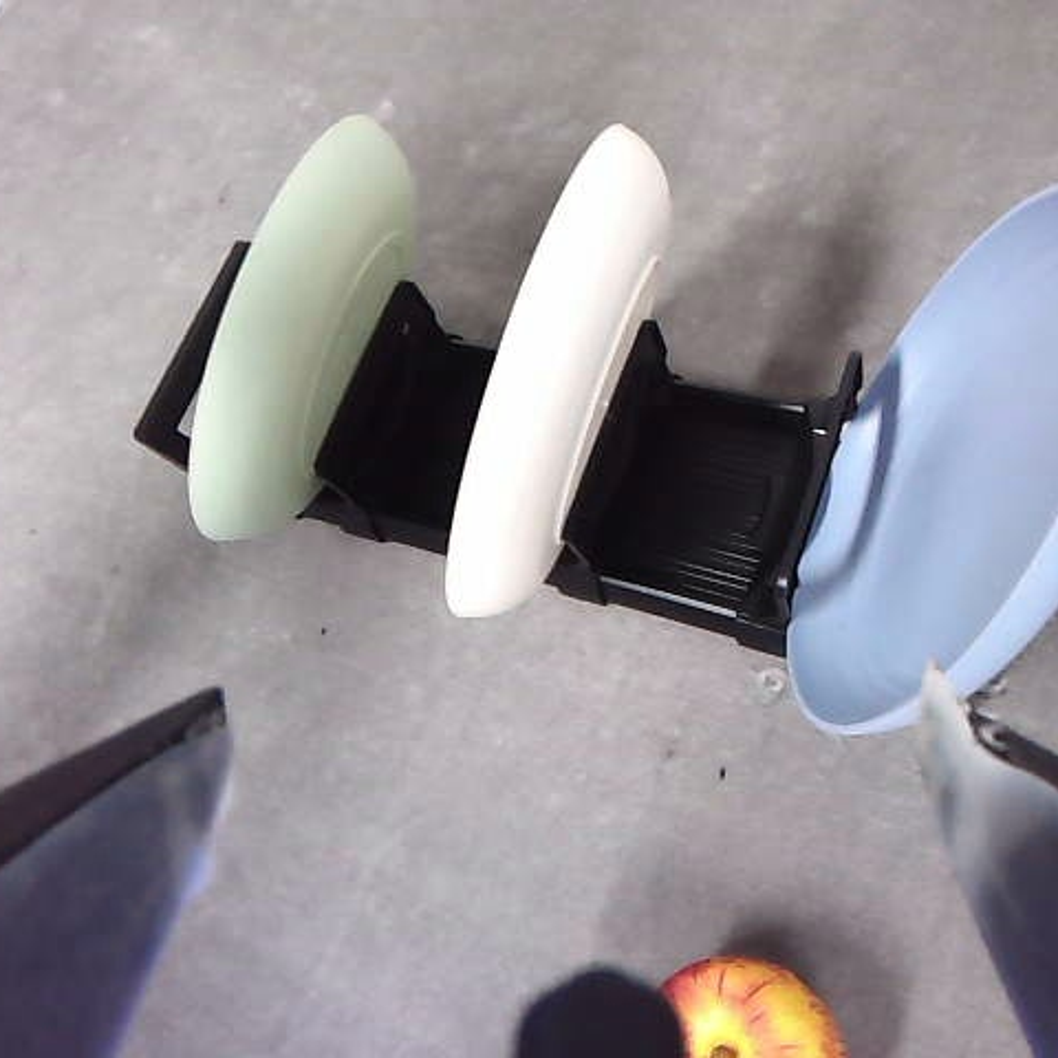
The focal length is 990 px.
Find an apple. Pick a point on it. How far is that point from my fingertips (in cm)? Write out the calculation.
Where the fingertips would meet: pixel (585, 717), depth ≈ 13.4 cm
Apple: pixel (741, 1008), depth ≈ 33.1 cm
Ahead = object depth - fingertip depth = 33.1 - 13.4 = 19.7 cm
Right of the fingertips ≈ 5.2 cm
Down from the fingertips ≈ 13.4 cm
Straight-line distance = sqrt(ahead^2 + right^2 + down^2) = sqrt(19.7^2 + 5.2^2 + 13.4^2) = 24.4 cm
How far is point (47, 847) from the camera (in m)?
0.089
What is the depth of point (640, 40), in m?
0.593
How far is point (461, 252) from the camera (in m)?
0.571
